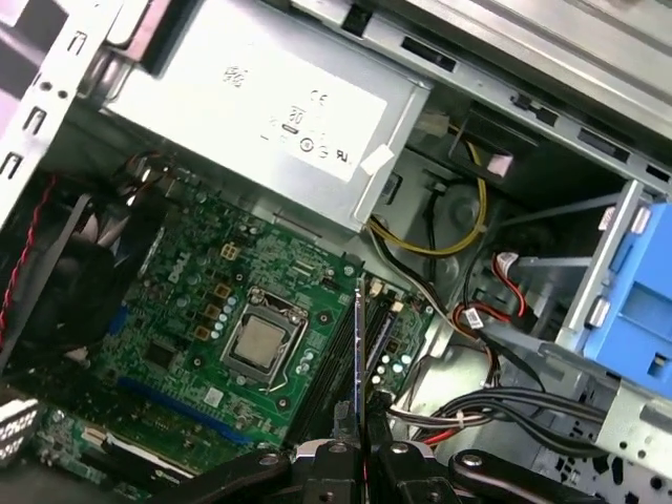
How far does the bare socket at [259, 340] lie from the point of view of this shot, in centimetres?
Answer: ~32.5 centimetres
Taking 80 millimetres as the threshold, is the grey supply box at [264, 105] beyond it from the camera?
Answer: yes
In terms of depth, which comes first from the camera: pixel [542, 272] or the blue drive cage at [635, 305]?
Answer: the blue drive cage at [635, 305]
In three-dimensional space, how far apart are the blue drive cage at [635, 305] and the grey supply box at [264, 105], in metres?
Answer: ~0.196 metres
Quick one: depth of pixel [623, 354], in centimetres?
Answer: ~18.6 centimetres
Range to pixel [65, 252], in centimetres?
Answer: ~19.0 centimetres
